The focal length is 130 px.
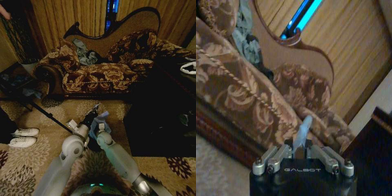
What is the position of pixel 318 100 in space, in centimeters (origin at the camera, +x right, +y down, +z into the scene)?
(31.4, 2.4, 166.7)

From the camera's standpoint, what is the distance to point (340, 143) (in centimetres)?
126.2

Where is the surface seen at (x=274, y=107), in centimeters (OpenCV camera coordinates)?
(-11.8, 4.3, 80.5)

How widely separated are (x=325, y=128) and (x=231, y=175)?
82.2cm

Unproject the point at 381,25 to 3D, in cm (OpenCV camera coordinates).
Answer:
(179.1, -111.7, 274.5)

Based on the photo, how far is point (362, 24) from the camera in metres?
2.608

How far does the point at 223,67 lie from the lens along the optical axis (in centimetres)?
64.7

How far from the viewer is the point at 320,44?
8.086 feet

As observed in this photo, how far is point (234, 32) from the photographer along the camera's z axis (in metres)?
1.039

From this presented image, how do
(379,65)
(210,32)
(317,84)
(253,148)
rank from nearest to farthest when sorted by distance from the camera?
(210,32) < (253,148) < (317,84) < (379,65)

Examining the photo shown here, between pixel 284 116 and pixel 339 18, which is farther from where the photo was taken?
pixel 339 18

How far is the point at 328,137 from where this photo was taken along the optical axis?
1.218m

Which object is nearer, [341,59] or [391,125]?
[391,125]

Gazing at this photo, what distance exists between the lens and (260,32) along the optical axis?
1466mm

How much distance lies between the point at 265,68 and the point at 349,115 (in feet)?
8.242

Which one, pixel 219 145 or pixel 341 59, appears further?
pixel 341 59

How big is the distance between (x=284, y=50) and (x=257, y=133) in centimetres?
106.5

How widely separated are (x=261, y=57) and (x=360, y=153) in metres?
1.151

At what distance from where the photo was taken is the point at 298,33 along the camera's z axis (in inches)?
67.84

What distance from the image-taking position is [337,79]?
111.01 inches

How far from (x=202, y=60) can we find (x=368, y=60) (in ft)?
10.091

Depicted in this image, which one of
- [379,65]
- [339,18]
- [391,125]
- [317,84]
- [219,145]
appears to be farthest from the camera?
[379,65]

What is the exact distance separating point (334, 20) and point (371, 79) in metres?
1.401
